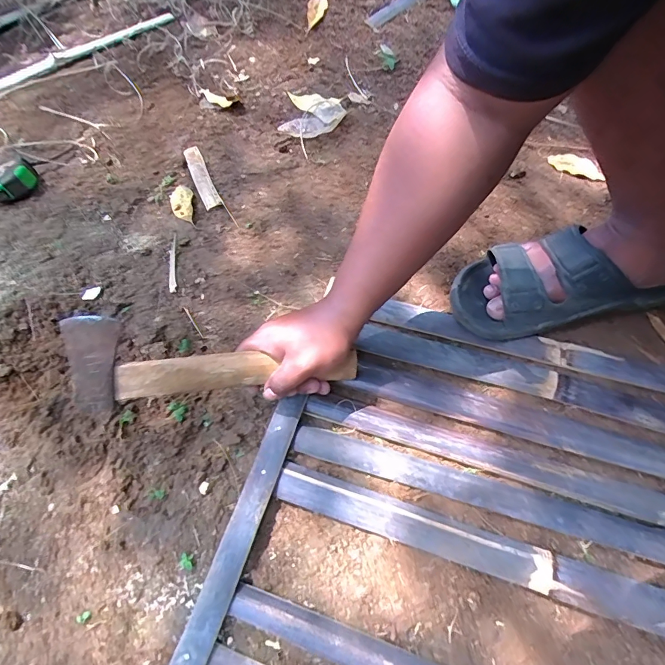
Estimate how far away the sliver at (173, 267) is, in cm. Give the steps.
Edge pixels: (173, 237), (173, 293)
Actual span ~ 7.9 cm
Apparent span = 293 - 237 = 56 px
Focal length ~ 420 px
Depth = focal length * actual span / apparent span = 420 * 7.9 / 56 = 59.2 cm
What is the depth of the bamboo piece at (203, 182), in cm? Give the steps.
Edge pixels: (188, 148), (215, 207)
Actual span ~ 10.3 cm
Apparent span = sqrt((215 - 188)**2 + (207 - 148)**2) = 65 px
Depth = focal length * actual span / apparent span = 420 * 10.3 / 65 = 66.6 cm
